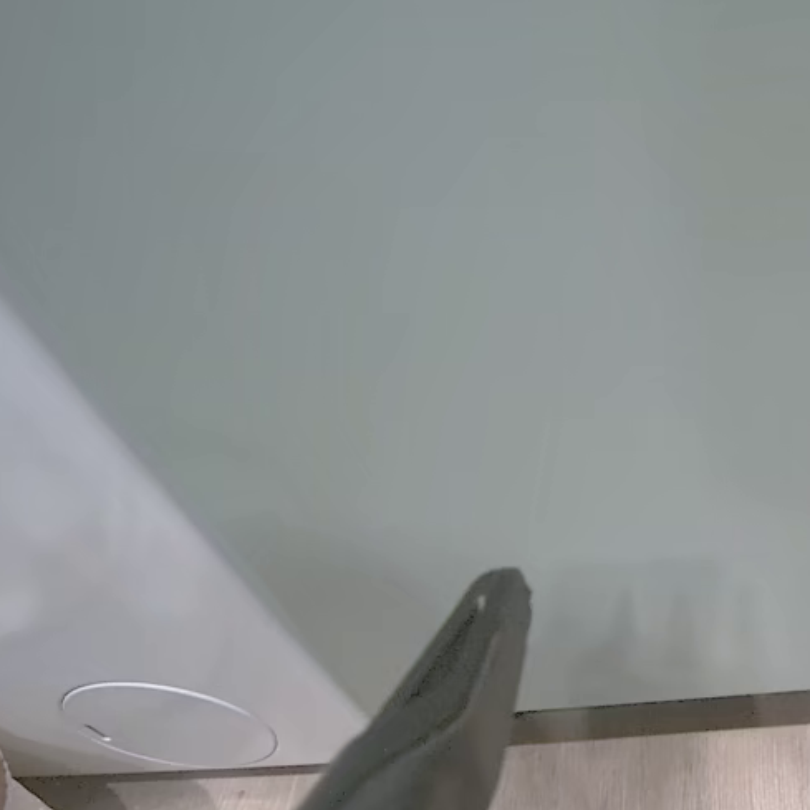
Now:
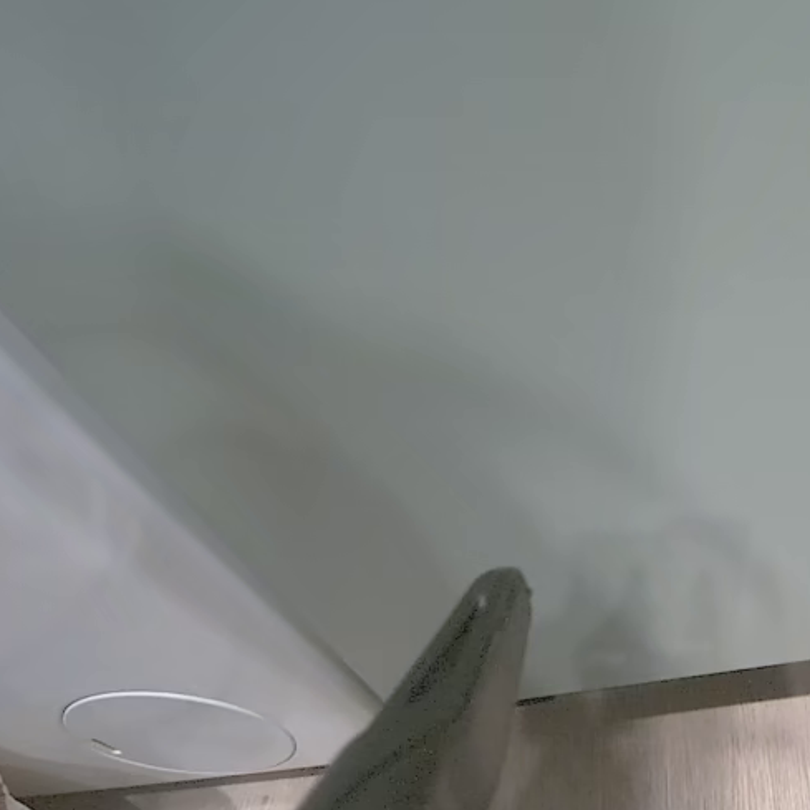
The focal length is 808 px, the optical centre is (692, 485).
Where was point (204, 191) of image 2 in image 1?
[274, 265]
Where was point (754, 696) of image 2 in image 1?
[717, 724]
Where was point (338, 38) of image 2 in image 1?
[401, 161]
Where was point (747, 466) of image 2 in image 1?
[712, 518]
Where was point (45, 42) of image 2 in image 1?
[161, 143]
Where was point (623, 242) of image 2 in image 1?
[618, 330]
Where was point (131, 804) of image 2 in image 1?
[112, 791]
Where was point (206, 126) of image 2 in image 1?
[283, 217]
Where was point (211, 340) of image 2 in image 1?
[260, 382]
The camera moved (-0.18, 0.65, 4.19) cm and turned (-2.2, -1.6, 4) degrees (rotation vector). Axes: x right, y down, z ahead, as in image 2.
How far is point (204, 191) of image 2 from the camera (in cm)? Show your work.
Match in image 1: (274, 265)
Lens distortion: small
Corrected for the turn = (274, 265) rotated by (2.2, 1.6, -4) degrees = (283, 264)
Parallax in x = 283 − 204 = 79 px
Pixels from centre = 283 − 692 = -409 px
Depth = (focal length × move right − pixels from centre × move ahead) ÷ parallax = (808 × (-0.18) − (-409) × 4.19) ÷ 79 = (-145.44 − (-1713.71)) ÷ 79 = 1568.27 ÷ 79 = 19.9 cm
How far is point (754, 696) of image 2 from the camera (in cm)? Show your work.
Match in image 1: (717, 724)
Lens distortion: small
Corrected for the turn = (717, 724) rotated by (2.2, 1.6, -4) degrees = (755, 688)
Parallax in y = 688 − 696 = -8 px, too small to triangulate
Depth by eye ≈ 49.0 cm
